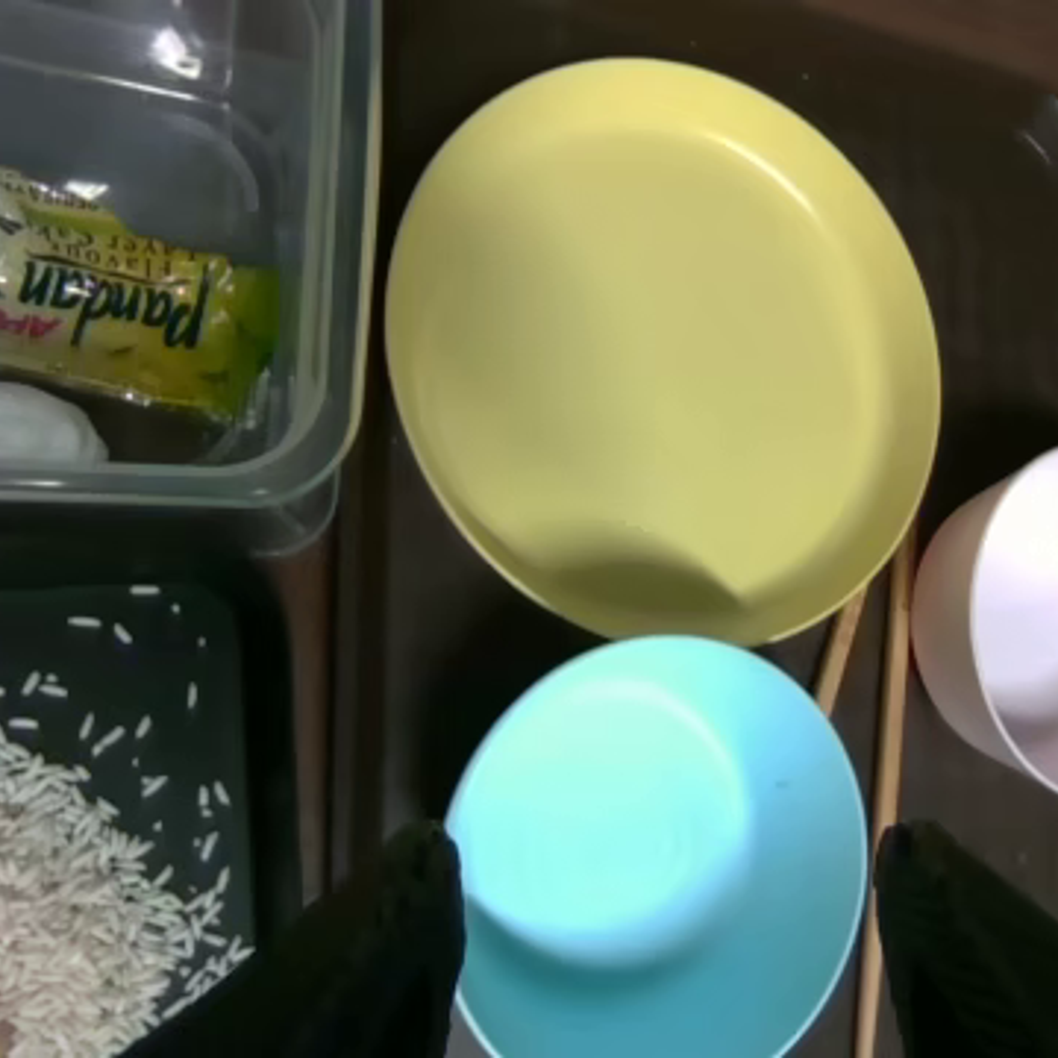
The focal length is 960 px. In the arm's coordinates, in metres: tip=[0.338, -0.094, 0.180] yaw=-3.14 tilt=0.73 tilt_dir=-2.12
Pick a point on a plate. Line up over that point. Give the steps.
Plate: pixel (665, 336)
Where the gripper would land: (371, 741)
Error right in the picture ≈ 0.084 m
Error up in the picture ≈ 0.128 m
Picture right, in the arm's axes = (cos(yaw), sin(yaw)) = (cos(-3.14), sin(-3.14)) = (-1.000, -0.002)
Picture up, in the arm's axes = (-sin(yaw), cos(yaw)) = (0.002, -1.000)
Move = error right × picture right + error up × picture up = 0.084 × (-1.000, -0.002) + 0.128 × (0.002, -1.000) = (-0.084, -0.128) m
Goal = tip + move = (0.338, -0.094) + (-0.084, -0.128) = (0.254, -0.222) m
Length of the move = √((-0.084)² + (-0.128)²) = 0.153 m
Lined up already (within 0.02 m)? 0.153 ≥ 0.02, so no
